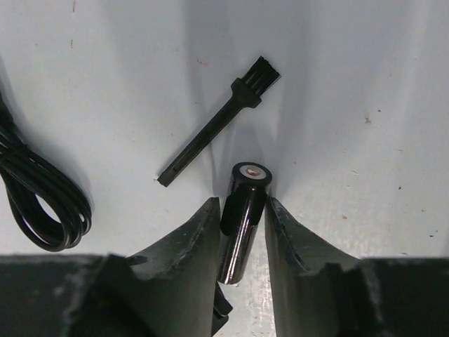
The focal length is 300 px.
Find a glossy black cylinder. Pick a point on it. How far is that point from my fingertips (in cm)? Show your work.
Where the fingertips would meet: pixel (242, 204), depth ≈ 14.9 cm
Glossy black cylinder: pixel (250, 175), depth ≈ 13.2 cm
Forward = object depth − fingertip depth = 13.2 − 14.9 = -1.7 cm
Right of the fingertips ≈ 0.4 cm
Down from the fingertips ≈ -1.5 cm
Total distance = √(forward² + right² + down²) = √((-1.7)² + 0.4² + (-1.5)²) = 2.3 cm
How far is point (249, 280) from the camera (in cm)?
17.9
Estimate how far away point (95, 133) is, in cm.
14.9
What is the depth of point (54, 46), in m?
0.13
